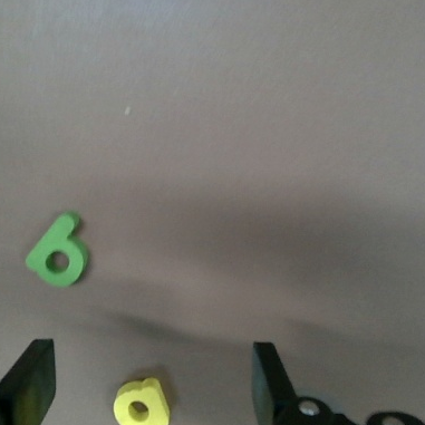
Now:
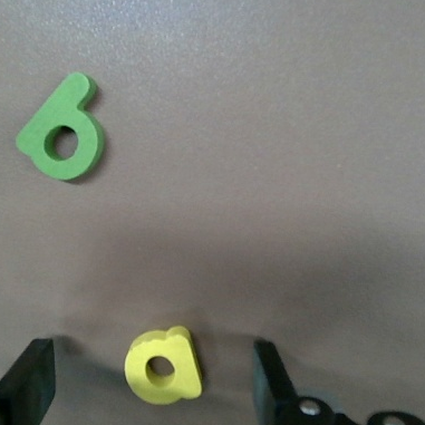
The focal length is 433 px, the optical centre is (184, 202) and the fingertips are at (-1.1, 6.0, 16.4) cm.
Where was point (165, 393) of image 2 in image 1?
out of view
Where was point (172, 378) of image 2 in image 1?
[147, 415]
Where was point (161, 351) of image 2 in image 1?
[138, 398]
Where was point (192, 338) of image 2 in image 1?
[161, 385]
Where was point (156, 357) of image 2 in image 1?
[135, 401]
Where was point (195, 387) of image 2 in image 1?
[164, 421]
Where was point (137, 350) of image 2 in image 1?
[121, 398]
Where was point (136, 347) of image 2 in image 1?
[120, 395]
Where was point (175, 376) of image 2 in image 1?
[149, 414]
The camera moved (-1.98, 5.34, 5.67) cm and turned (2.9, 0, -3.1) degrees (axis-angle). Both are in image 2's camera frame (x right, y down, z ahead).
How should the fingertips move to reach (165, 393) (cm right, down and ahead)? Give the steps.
Same point in image 1: out of view, so can't triangulate
Depth by eye ≈ 14.9 cm
Right of the camera = (x - centre x) * depth / focal length = (165 - 184) * 14.9 / 433 = -0.7 cm
Down from the camera = (y - centre y) * depth / focal length = (393 - 202) * 14.9 / 433 = 6.6 cm
Offset = (right, down, depth) - fingertips = (-0.7, 6.6, 14.9) - (-1.1, 6.0, 16.4) = (0.4, 0.6, -1.5) cm
Is that point where the fingertips would close? yes
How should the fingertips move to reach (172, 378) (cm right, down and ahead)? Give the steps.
Same point in image 1: (147, 415)
Lens distortion: small
Without the rotation = (147, 415) rotated by (-2.9, 0, 3.1) degrees = (134, 441)
Shift in y = 441 - 378 = 63 px
Pixels from centre = 441 - 202 = 239 px
Depth = (focal length * move down - pixels from centre * move ahead) / shift = (433 * 5.34 - 239 * 5.67) / 63 = (2312.22 - 1355.13) / 63 = 957.09 / 63 = 15.2 cm
Right of the camera = (x - centre x) * depth / focal length = (172 - 184) * 15.2 / 433 = -0.4 cm
Down from the camera = (y - centre y) * depth / focal length = (378 - 202) * 15.2 / 433 = 6.2 cm
Offset = (right, down, depth) - fingertips = (-0.4, 6.2, 15.2) - (-1.1, 6.0, 16.4) = (0.7, 0.2, -1.2) cm
Is that point where the fingertips would close? yes
